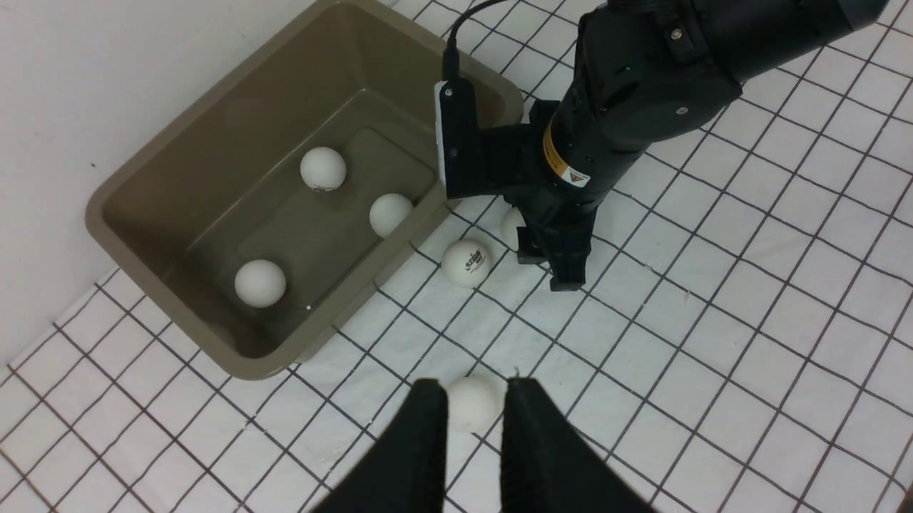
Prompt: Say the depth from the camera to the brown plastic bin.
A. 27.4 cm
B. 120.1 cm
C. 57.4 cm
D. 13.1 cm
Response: C

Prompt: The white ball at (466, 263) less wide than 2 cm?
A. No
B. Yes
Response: A

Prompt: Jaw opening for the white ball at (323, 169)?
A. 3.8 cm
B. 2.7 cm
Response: A

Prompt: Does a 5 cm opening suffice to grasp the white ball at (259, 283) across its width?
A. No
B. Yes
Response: B

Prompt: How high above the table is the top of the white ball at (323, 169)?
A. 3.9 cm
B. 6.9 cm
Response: A

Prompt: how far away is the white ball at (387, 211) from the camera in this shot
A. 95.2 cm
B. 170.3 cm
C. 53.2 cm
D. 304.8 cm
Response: C

